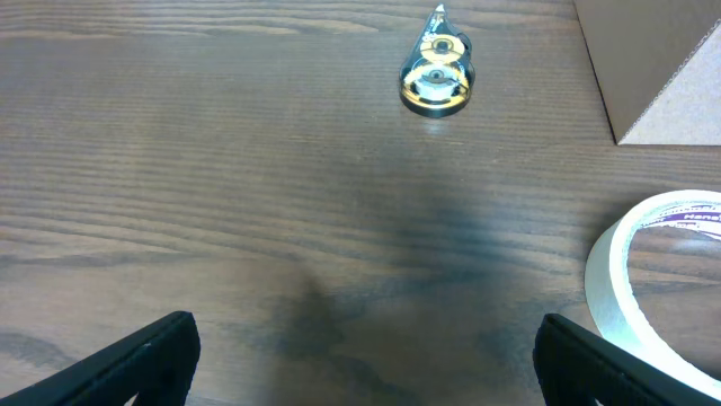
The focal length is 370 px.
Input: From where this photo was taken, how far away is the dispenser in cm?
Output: The camera is 22.7 cm from the dispenser.
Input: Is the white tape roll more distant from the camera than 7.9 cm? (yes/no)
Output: yes
